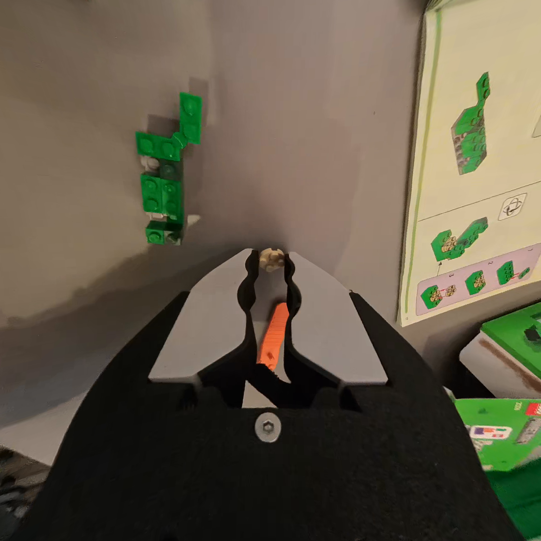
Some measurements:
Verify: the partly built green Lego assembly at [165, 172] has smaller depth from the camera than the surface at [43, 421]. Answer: yes
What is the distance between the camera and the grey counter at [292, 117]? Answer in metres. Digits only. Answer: 0.108
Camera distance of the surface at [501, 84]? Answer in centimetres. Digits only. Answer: 11.1
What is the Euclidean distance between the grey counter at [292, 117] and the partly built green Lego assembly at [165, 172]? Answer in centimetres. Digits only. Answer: 6.4
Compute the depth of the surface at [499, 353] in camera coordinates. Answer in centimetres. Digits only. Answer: 20.9
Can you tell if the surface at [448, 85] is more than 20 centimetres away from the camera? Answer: no
